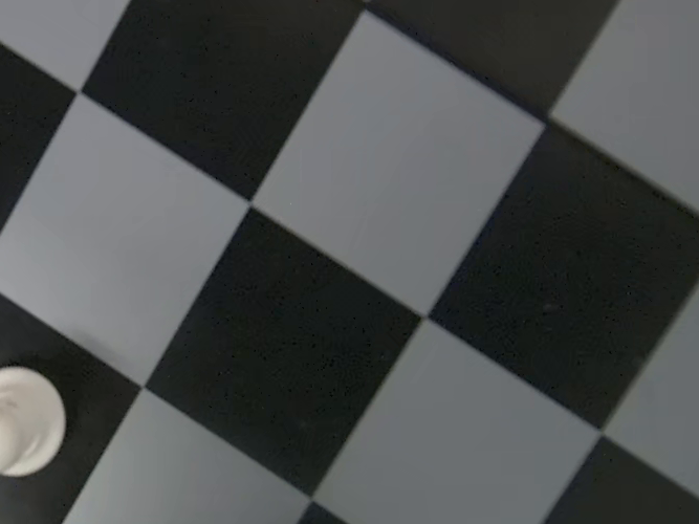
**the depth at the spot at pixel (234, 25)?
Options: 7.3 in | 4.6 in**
4.6 in

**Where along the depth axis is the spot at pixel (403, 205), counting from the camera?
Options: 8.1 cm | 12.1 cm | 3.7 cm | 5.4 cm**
12.1 cm

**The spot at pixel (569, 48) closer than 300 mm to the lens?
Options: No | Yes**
Yes

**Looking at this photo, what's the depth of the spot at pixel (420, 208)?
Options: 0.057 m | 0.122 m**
0.122 m

